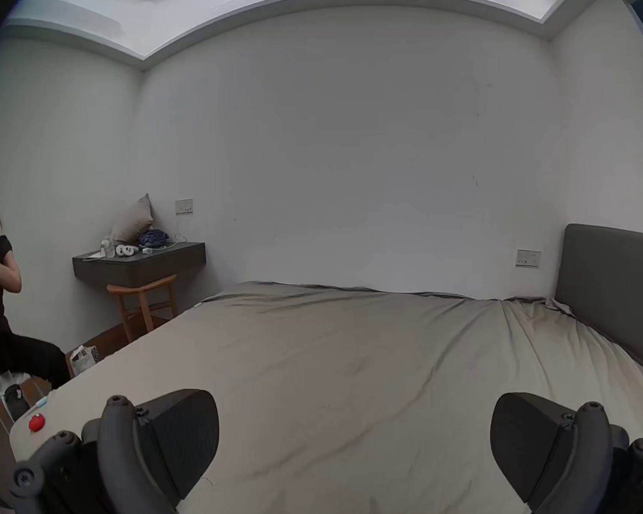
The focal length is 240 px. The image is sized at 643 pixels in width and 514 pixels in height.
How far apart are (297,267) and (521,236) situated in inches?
51.56

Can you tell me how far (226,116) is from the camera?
1.368 metres

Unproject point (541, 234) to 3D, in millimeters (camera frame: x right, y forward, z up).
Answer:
(1242, 1013, 159)

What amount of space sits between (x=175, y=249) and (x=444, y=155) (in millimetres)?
1586

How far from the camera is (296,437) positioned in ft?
1.300

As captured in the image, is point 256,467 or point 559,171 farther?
point 559,171

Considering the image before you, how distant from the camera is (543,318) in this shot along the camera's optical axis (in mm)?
828

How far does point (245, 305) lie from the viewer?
3.634 ft

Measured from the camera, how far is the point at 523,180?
3.267 ft

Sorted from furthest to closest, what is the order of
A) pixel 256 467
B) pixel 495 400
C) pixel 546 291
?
pixel 546 291
pixel 495 400
pixel 256 467

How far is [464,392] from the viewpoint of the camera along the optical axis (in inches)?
18.84

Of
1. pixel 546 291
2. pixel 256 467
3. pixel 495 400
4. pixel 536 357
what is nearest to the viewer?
pixel 256 467

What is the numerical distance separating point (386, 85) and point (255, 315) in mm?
1339

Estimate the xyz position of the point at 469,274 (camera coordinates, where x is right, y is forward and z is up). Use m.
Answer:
(0.807, 1.174, -0.088)

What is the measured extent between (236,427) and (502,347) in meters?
0.852

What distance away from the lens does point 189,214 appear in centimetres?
154.6

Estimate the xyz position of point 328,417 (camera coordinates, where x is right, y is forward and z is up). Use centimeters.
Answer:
(0.4, 45.2, -34.3)

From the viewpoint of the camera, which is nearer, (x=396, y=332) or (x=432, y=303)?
(x=396, y=332)

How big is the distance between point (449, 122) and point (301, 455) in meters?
1.482

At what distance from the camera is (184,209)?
1.545 metres

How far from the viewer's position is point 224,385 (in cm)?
55.0

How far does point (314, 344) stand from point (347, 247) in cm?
66.9

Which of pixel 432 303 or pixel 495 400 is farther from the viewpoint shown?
pixel 432 303
